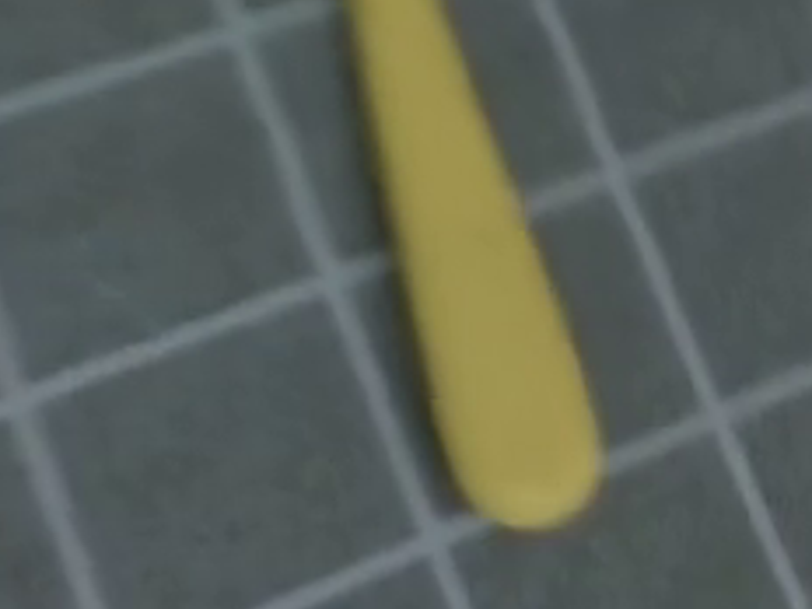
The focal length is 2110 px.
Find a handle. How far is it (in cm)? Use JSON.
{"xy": [519, 432], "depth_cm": 29.9}
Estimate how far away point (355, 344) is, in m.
0.305
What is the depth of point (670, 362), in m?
0.317
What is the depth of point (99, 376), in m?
0.294
